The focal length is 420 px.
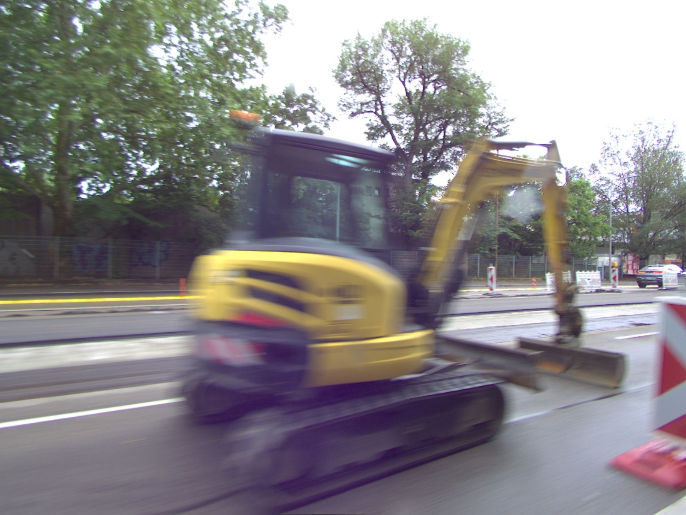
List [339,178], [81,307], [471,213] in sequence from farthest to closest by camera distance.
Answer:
[81,307] → [471,213] → [339,178]

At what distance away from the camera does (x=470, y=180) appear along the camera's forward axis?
451 centimetres

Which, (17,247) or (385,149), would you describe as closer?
(385,149)

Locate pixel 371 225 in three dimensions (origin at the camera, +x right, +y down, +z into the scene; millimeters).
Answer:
(239, -261, 3563)

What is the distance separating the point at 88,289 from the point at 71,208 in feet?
21.4

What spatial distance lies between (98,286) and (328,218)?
66.7 feet

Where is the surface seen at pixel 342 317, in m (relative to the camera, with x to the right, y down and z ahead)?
(0.00, 0.40, 2.92)

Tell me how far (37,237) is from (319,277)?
2682 centimetres

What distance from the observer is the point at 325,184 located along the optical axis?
351cm

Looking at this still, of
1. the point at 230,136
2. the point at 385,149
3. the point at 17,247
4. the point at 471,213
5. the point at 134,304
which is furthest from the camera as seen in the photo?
the point at 17,247

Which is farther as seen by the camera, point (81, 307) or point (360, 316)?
point (81, 307)

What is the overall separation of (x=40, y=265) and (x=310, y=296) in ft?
88.4

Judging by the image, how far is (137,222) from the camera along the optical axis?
23.9 meters

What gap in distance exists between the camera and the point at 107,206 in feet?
69.1

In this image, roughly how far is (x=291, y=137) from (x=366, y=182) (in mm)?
720

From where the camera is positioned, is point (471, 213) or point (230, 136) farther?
point (471, 213)

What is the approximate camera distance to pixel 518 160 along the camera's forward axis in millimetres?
5163

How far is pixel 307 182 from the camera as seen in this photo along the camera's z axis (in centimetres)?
336

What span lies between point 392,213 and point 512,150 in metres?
2.32

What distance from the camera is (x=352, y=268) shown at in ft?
9.77

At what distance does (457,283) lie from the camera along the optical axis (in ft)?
14.1

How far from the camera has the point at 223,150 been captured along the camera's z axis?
11.0 feet

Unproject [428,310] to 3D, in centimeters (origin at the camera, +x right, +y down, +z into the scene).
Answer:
(81, 48, 402)
